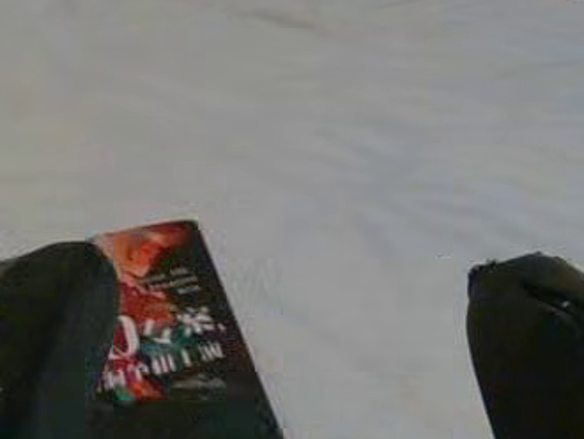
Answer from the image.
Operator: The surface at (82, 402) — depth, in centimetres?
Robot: 8.3
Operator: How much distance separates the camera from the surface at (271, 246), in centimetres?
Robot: 40.1
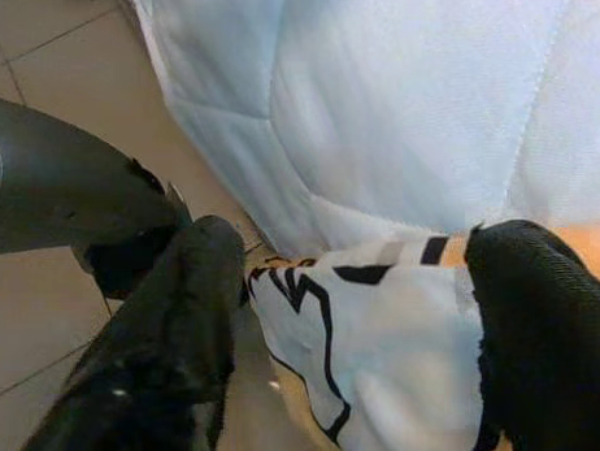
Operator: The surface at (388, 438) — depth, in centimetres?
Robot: 17.4
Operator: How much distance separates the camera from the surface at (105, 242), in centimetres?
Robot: 43.2
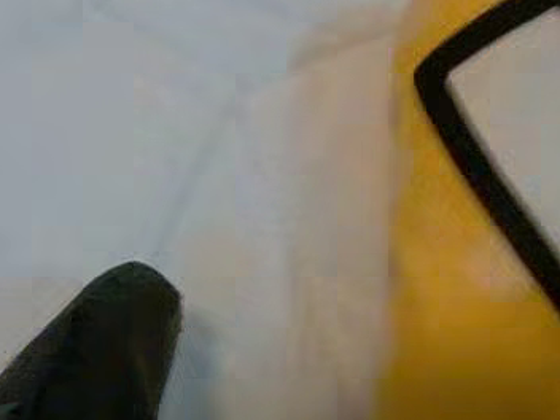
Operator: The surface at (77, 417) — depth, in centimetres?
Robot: 6.9
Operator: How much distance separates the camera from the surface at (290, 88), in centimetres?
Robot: 14.1
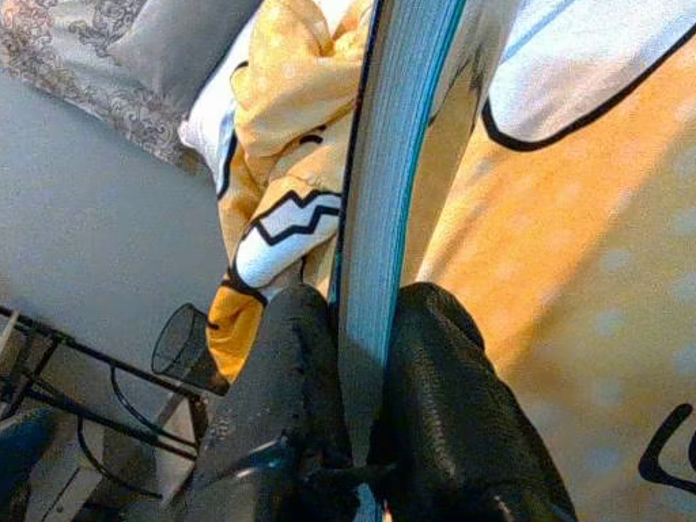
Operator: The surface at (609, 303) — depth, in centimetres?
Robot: 20.5
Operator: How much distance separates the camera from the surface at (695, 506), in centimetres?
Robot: 16.0
